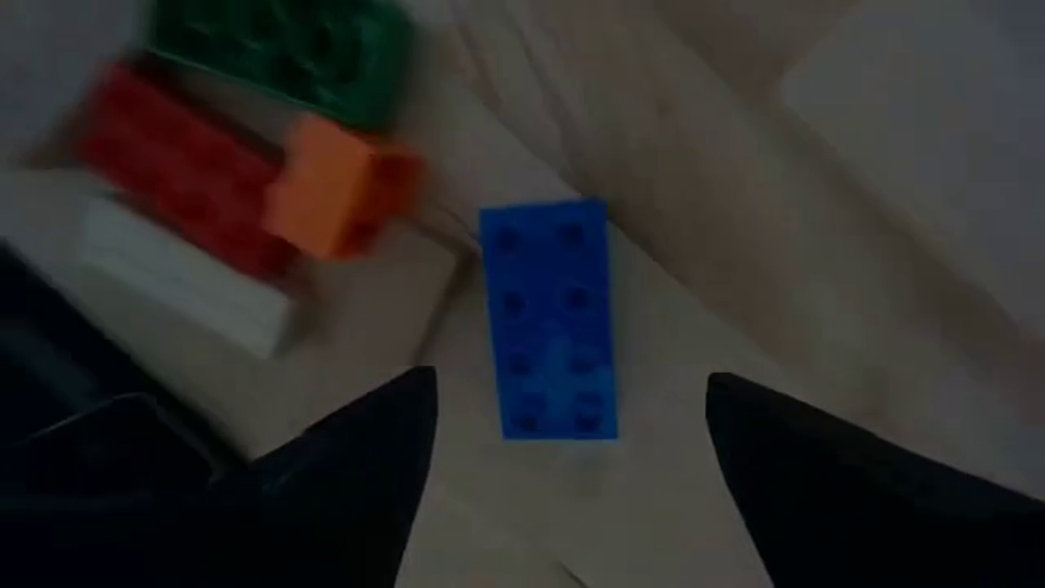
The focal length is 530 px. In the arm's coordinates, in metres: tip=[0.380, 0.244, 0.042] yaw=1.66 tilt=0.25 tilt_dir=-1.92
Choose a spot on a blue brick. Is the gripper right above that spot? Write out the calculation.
Blue brick: pixel (549, 319)
Going straight down, the gripper lands at: (597, 335)
Error right in the picture ≈ -0.013 m
Error up in the picture ≈ 0.004 m
Picture right, in the arm's axes = (cos(yaw), sin(yaw)) = (cos(1.66), sin(1.66)) = (-0.089, 0.996)
Picture up, in the arm's axes = (-sin(yaw), cos(yaw)) = (-0.996, -0.089)
Move = error right × picture right + error up × picture up = -0.013 × (-0.089, 0.996) + 0.004 × (-0.996, -0.089) = (-0.003, -0.013) m
Target = tip + move = (0.380, 0.244) + (-0.003, -0.013) = (0.377, 0.231) m
Distance to move = √((-0.003)² + (-0.013)²) = 0.013 m
Lined up (within 0.02 m)? 0.013 < 0.02, so yes
